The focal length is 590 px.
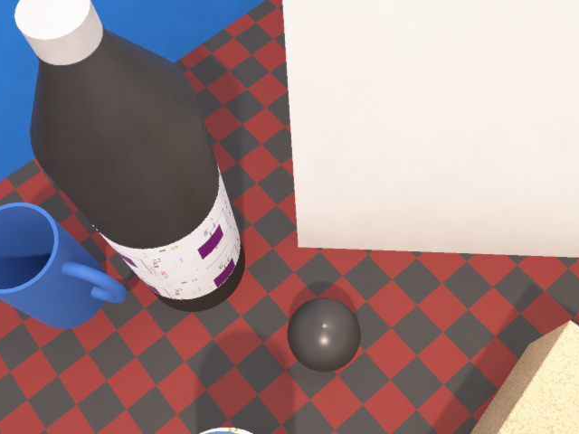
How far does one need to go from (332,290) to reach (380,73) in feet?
0.824

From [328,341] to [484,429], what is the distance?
12.3cm

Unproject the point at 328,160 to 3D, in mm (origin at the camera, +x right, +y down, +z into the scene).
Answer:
(25, -35, 372)

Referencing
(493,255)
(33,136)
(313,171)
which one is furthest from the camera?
(493,255)

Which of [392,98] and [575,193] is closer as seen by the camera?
[392,98]

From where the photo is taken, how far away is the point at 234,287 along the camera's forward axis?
499mm

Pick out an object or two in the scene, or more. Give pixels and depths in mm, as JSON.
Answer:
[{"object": "bottle", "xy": [131, 154], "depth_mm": 275}, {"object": "ball", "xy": [324, 334], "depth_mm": 432}, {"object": "mug", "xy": [23, 253], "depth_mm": 480}]

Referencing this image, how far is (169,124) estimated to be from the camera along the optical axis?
0.283 meters

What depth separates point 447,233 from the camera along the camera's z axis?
0.473 metres

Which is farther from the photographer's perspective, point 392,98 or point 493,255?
point 493,255

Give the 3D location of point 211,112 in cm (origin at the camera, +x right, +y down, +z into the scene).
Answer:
(-7.7, -10.2, 57.7)

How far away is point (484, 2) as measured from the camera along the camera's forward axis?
24.3cm

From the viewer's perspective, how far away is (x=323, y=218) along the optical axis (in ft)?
1.500

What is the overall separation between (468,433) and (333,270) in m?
0.163

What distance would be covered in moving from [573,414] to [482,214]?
144mm

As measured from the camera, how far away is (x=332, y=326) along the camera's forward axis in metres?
0.434

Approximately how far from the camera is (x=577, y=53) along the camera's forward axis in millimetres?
270

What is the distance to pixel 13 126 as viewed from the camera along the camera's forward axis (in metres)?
0.980
